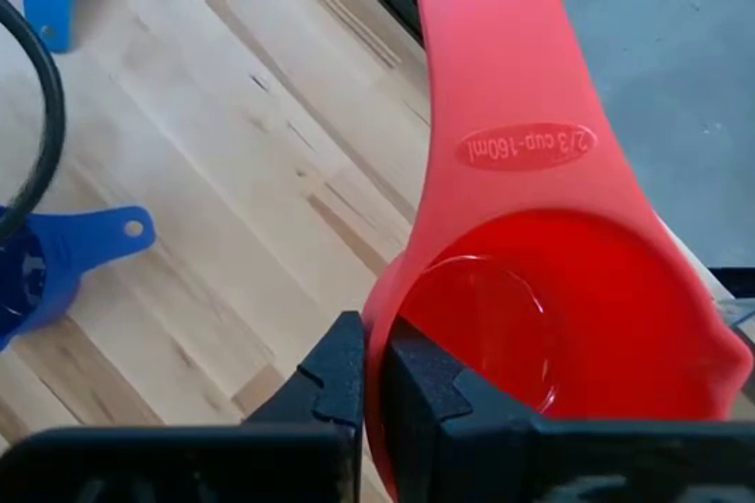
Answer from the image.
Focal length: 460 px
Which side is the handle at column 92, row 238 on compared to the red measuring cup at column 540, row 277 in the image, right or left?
Left

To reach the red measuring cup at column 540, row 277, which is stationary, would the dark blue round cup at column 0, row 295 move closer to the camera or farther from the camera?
Closer

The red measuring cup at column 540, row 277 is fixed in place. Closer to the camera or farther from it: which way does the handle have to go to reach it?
Closer

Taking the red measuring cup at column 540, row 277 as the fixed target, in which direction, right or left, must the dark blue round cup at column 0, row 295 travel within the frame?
Right

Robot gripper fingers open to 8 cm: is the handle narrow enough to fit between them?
Yes

